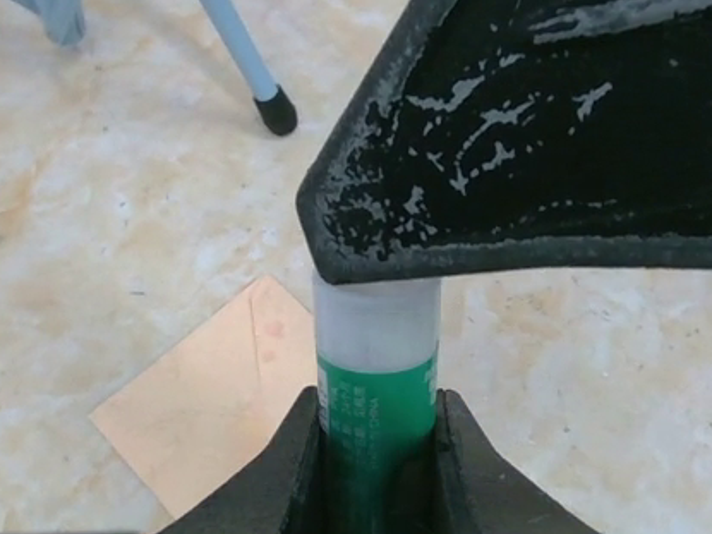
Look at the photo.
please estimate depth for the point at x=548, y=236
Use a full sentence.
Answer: Relative to the camera, the point at x=548, y=236 sits at a depth of 0.077 m.
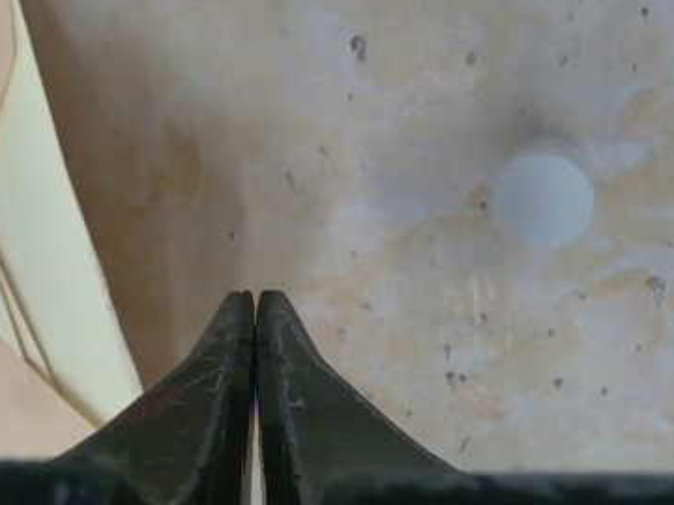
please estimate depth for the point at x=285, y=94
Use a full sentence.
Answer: Relative to the camera, the point at x=285, y=94 sits at a depth of 0.194 m.
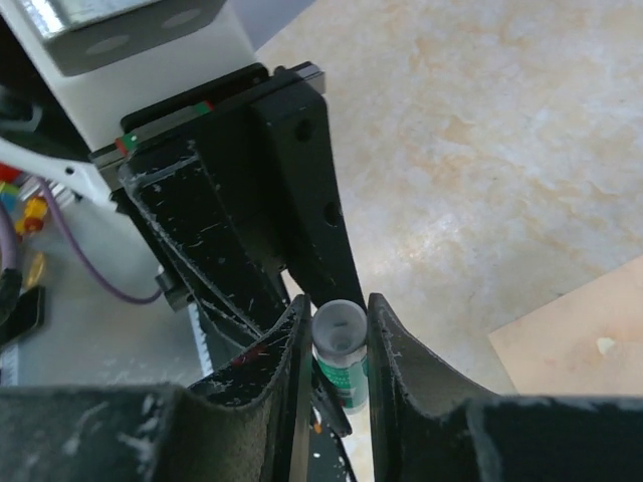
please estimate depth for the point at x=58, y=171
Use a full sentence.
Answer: Relative to the camera, the point at x=58, y=171 sits at a depth of 0.405 m.
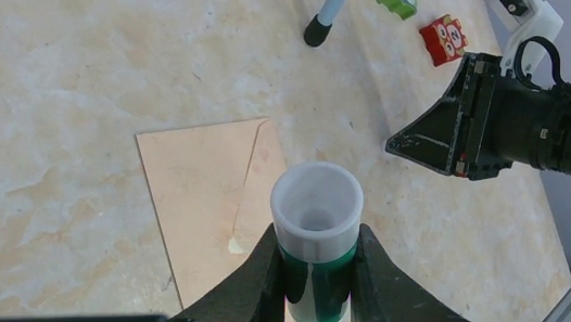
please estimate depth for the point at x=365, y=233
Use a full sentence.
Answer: Relative to the camera, the point at x=365, y=233 sits at a depth of 0.140 m.
